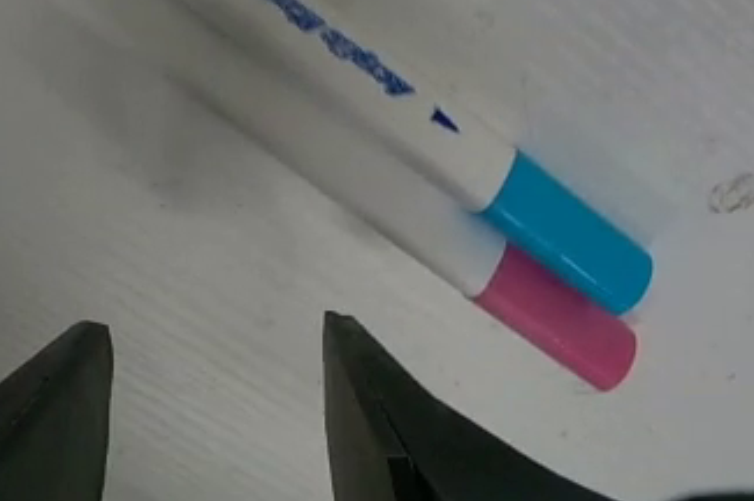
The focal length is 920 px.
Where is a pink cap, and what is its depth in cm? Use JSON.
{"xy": [525, 295], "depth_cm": 15.1}
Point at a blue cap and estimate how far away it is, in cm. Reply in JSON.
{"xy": [534, 212], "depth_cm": 14.4}
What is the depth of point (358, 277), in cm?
16.8
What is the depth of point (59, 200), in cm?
17.5
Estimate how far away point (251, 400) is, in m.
0.192
